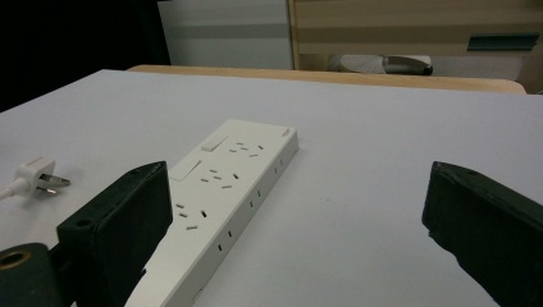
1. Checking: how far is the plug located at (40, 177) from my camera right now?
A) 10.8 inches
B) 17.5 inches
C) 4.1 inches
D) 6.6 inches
A
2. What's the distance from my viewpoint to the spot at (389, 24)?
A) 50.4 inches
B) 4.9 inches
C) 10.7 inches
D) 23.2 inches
A
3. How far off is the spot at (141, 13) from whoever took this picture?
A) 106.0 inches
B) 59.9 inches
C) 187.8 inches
B
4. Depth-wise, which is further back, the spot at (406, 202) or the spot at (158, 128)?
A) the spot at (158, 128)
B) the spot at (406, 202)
A
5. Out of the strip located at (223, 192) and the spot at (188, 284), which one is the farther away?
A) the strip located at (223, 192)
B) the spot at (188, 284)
A
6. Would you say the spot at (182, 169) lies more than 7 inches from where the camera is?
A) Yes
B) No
A
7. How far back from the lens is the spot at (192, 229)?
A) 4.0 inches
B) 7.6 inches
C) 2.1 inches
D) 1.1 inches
B
